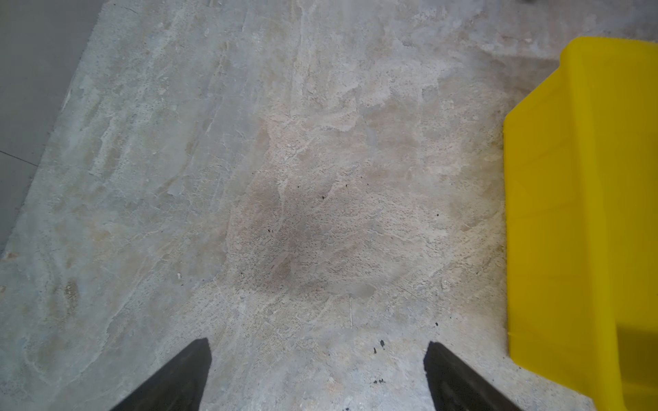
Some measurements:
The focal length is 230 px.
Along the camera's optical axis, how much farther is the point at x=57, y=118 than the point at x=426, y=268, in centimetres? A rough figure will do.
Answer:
~4 cm.
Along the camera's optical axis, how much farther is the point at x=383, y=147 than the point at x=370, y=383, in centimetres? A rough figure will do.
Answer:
~5 cm.
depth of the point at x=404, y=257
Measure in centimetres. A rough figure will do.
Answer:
~21 cm.
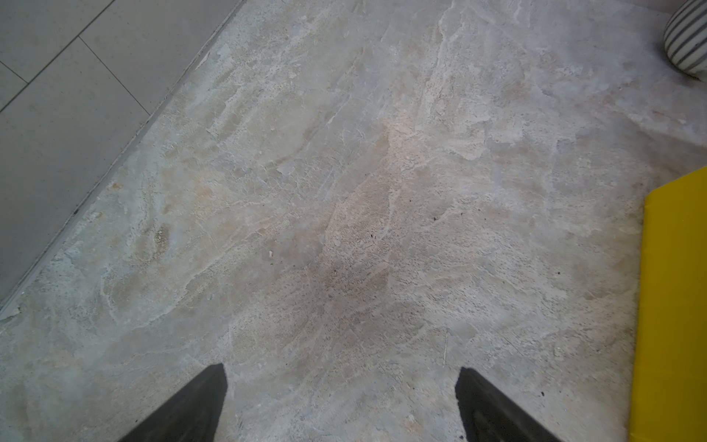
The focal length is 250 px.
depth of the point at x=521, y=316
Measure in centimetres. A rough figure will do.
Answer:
~20 cm.
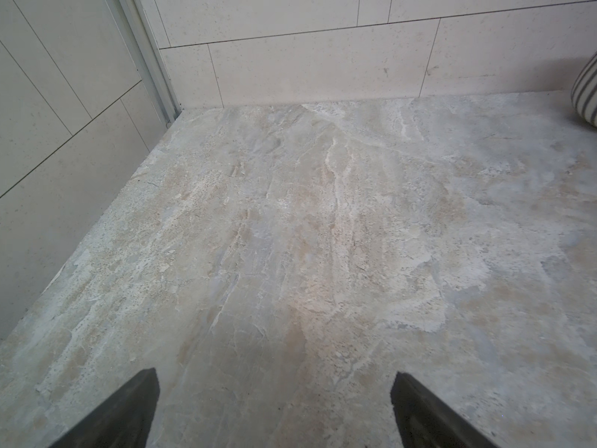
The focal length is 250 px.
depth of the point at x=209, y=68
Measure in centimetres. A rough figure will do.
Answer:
~38 cm.
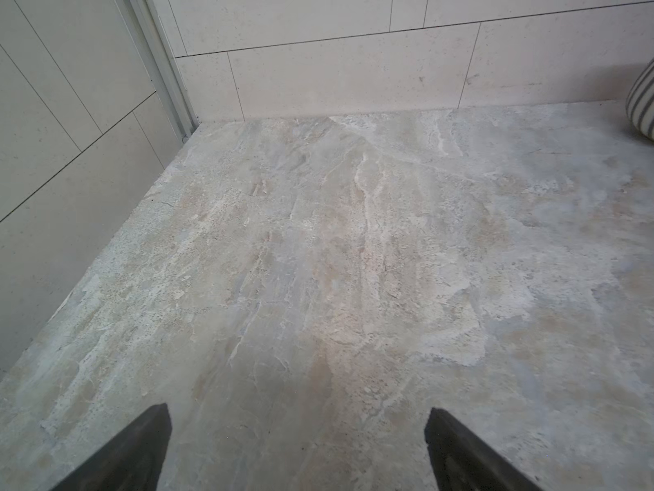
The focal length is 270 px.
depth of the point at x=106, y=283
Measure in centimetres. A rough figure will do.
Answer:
~22 cm.
